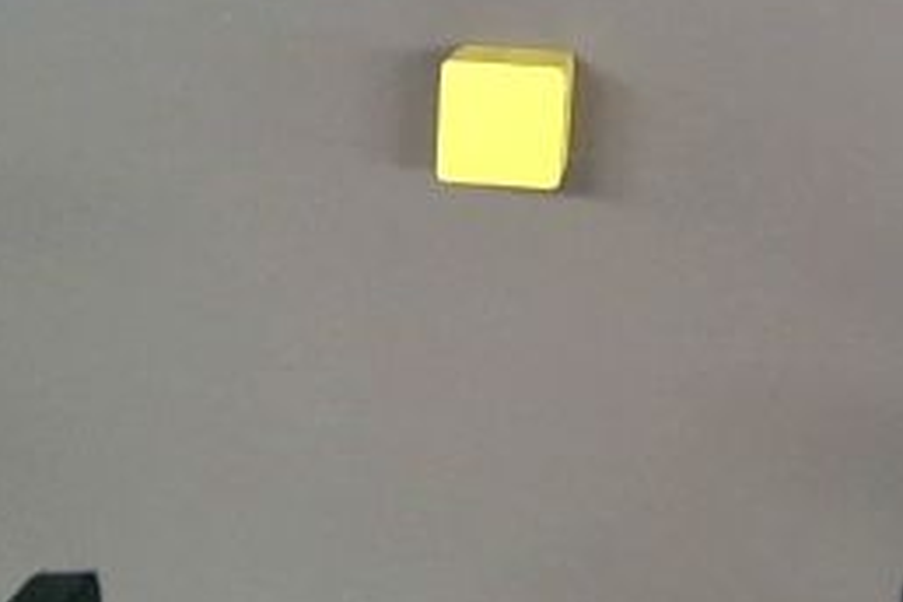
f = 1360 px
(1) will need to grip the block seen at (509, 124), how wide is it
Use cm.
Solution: 5.6
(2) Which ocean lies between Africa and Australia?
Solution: The Indian Ocean lies between Africa and Australia.
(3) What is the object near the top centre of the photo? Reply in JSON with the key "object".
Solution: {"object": "yellow cube"}
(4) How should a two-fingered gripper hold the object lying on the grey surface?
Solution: Gently, by two opposite sides
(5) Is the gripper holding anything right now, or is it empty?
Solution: Empty
